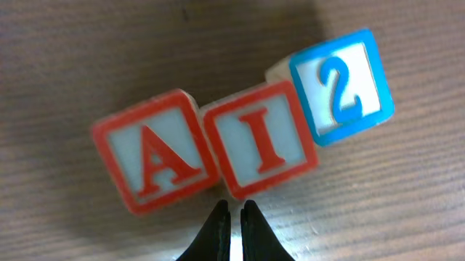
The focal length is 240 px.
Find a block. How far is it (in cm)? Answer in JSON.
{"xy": [256, 126], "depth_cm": 7.1}
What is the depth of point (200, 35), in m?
0.10
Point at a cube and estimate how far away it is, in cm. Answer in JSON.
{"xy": [335, 72], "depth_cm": 7.3}
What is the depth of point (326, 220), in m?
0.11
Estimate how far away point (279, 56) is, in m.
0.10
